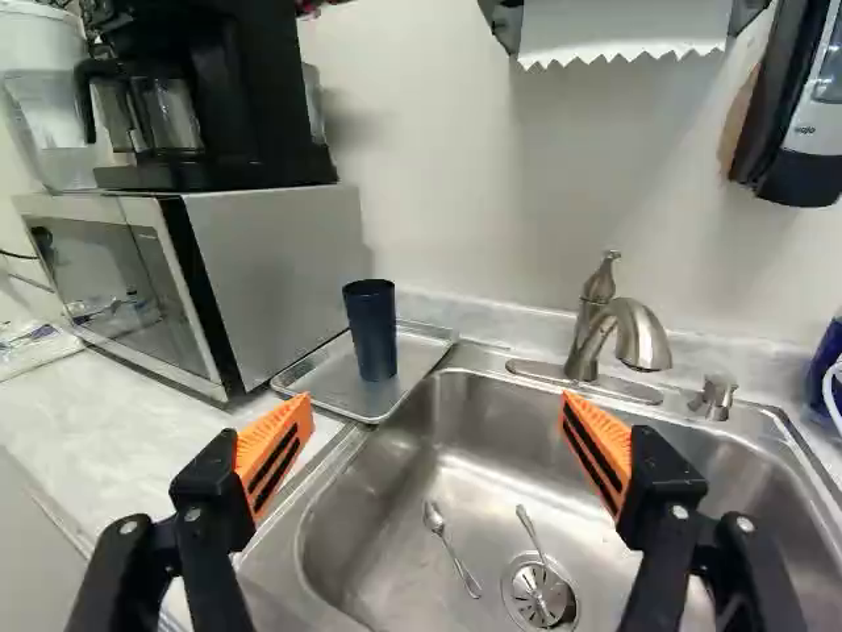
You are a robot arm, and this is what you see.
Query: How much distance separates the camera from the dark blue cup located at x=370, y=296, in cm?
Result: 49.0 cm
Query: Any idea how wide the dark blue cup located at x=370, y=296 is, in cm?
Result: 7.2 cm
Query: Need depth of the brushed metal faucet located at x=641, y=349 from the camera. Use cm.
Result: 31.3 cm
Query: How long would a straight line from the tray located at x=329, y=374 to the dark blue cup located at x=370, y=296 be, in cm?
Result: 18.4 cm
